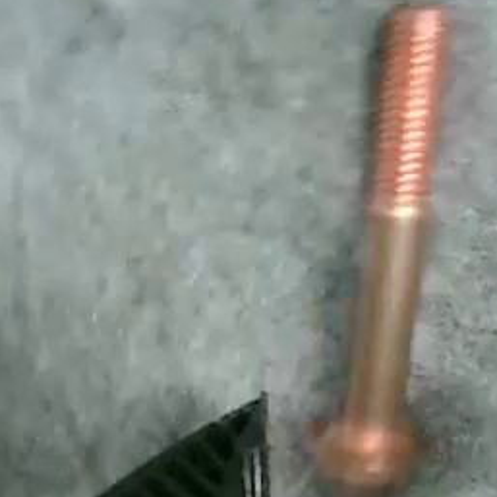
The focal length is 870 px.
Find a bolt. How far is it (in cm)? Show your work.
Location: (391, 250)
Edges: (363, 494), (401, 7)
Size in pixels = sqrt((401 - 363)**2 + (494 - 7)**2) = 488 px
True size ~ 7.6 cm
Distance from the camera = focal length * true size / size in pixels = 870 * 7.6 / 488 = 13.5 cm
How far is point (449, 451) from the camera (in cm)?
15.2
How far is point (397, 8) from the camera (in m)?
0.124
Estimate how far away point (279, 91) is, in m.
0.133
